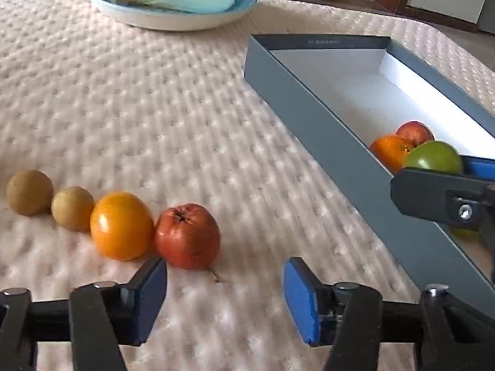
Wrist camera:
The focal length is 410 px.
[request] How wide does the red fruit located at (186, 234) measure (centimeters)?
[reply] A grasp on the red fruit located at (186, 234) requires a jaw opening of about 3 cm.
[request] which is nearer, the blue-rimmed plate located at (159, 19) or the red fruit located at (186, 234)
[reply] Comparing the blue-rimmed plate located at (159, 19) with the red fruit located at (186, 234), the nearer to the camera is the red fruit.
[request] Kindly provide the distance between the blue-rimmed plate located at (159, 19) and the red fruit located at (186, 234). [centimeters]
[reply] The distance separating the blue-rimmed plate located at (159, 19) and the red fruit located at (186, 234) is roughly 27 cm.
